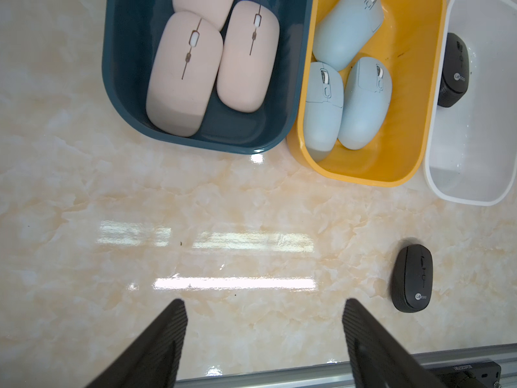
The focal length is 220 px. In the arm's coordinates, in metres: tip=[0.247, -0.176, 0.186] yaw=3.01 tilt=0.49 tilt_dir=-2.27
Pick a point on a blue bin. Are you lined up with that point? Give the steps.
Blue bin: at (235, 132)
Going straight down, the gripper lands at: (227, 224)
Offset right in the picture ≈ 0.011 m
Offset up in the picture ≈ 0.103 m
Picture right, in the arm's axes = (cos(yaw), sin(yaw)) = (cos(3.01), sin(3.01)) = (-0.991, 0.131)
Picture up, in the arm's axes = (-sin(yaw), cos(yaw)) = (-0.131, -0.991)
Move = offset right × picture right + offset up × picture up = 0.011 × (-0.991, 0.131) + 0.103 × (-0.131, -0.991) = (-0.024, -0.101) m
New position = tip + move = (0.247, -0.176) + (-0.024, -0.101) = (0.223, -0.277) m
Length of the move = √((-0.024)² + (-0.101)²) = 0.104 m
Lined up (within 0.02 m)? 0.104 ≥ 0.02, so no
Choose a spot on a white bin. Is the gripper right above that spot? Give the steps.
White bin: at (468, 168)
Going straight down, the gripper lands at: (227, 224)
Offset right in the picture ≈ 0.378 m
Offset up in the picture ≈ 0.064 m
Picture right, in the arm's axes = (cos(yaw), sin(yaw)) = (cos(3.01), sin(3.01)) = (-0.991, 0.131)
Picture up, in the arm's axes = (-sin(yaw), cos(yaw)) = (-0.131, -0.991)
Move = offset right × picture right + offset up × picture up = 0.378 × (-0.991, 0.131) + 0.064 × (-0.131, -0.991) = (-0.383, -0.014) m
New position = tip + move = (0.247, -0.176) + (-0.383, -0.014) = (-0.136, -0.190) m
Length of the move = √((-0.383)² + (-0.014)²) = 0.383 m
Lined up (within 0.02 m)? 0.383 ≥ 0.02, so no
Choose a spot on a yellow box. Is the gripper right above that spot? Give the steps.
Yellow box: at (406, 43)
Going straight down, the gripper lands at: (227, 224)
Offset right in the picture ≈ 0.234 m
Offset up in the picture ≈ 0.218 m
Picture right, in the arm's axes = (cos(yaw), sin(yaw)) = (cos(3.01), sin(3.01)) = (-0.991, 0.131)
Picture up, in the arm's axes = (-sin(yaw), cos(yaw)) = (-0.131, -0.991)
Move = offset right × picture right + offset up × picture up = 0.234 × (-0.991, 0.131) + 0.218 × (-0.131, -0.991) = (-0.260, -0.185) m
New position = tip + move = (0.247, -0.176) + (-0.260, -0.185) = (-0.013, -0.361) m
Length of the move = √((-0.260)² + (-0.185)²) = 0.319 m
Lined up (within 0.02 m)? 0.319 ≥ 0.02, so no
